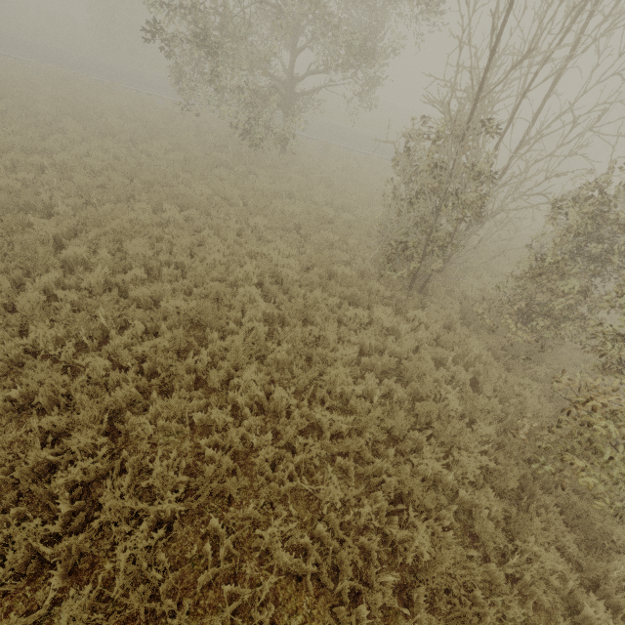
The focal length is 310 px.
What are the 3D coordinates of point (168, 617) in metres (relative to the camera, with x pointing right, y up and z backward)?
(-1.56, -3.30, -3.38)

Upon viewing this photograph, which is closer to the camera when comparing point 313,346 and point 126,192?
point 313,346

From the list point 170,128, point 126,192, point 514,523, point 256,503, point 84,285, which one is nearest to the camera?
point 256,503

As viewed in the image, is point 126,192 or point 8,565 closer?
point 8,565

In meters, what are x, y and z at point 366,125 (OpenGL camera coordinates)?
(4.91, 16.93, -28.30)

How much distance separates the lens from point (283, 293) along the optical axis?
8109 millimetres

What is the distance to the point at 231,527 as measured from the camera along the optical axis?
4.11 meters

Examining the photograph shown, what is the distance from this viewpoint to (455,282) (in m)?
9.95

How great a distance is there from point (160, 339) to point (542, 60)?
950 cm

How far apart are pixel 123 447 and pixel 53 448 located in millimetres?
892

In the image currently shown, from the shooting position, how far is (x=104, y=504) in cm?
366

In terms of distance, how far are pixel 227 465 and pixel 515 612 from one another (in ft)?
13.9

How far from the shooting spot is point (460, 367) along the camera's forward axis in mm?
7086

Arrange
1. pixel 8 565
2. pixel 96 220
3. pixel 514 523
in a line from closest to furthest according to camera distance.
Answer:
pixel 8 565
pixel 514 523
pixel 96 220

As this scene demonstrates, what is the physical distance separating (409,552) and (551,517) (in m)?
2.37

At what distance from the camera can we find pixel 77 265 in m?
7.17

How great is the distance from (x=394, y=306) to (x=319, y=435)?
14.1ft

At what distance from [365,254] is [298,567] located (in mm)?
7974

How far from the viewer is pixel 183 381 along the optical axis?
17.0 ft

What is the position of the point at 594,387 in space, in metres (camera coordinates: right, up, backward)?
(3.82, -1.01, -4.24)

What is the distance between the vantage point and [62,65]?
21016 mm

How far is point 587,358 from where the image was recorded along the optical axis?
8609mm

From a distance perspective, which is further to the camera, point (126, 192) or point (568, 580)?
point (126, 192)
